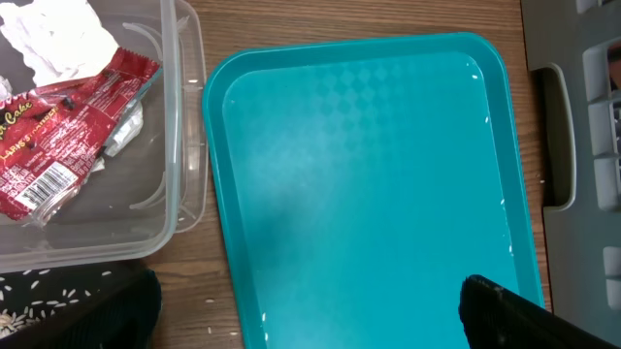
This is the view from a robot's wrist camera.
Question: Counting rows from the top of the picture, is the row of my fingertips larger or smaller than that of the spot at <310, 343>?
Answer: smaller

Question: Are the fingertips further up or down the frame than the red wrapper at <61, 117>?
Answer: down

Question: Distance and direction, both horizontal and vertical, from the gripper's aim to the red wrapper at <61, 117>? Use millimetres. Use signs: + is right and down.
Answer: -160, -17

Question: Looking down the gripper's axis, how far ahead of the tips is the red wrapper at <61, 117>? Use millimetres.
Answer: 126

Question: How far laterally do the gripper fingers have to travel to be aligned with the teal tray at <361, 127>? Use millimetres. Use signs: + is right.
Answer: 47

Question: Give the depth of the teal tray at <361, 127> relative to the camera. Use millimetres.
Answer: 296

